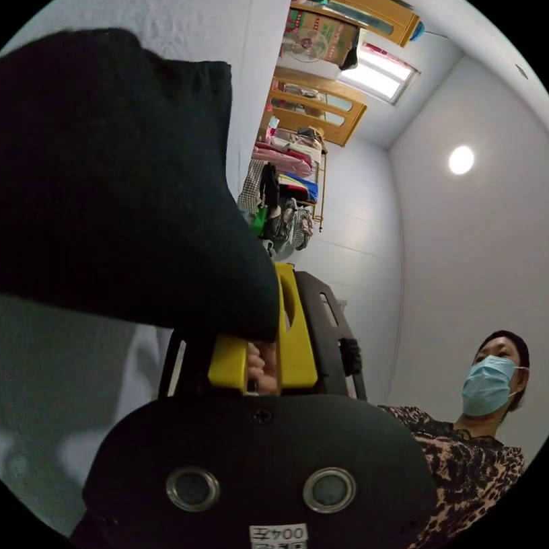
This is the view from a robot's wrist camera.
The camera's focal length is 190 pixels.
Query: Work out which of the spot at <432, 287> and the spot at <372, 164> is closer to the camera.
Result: the spot at <432, 287>
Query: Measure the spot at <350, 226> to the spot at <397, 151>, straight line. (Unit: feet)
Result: roughly 7.1 ft
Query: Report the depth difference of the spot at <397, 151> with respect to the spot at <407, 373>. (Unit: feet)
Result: roughly 2.5 ft
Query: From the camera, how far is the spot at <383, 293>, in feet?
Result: roughly 8.2 ft
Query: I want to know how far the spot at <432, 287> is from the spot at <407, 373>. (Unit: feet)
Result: roughly 4.0 ft
